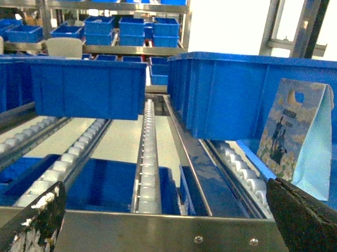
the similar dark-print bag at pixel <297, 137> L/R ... right
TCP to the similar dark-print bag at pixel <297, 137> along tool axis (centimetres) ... 19.8
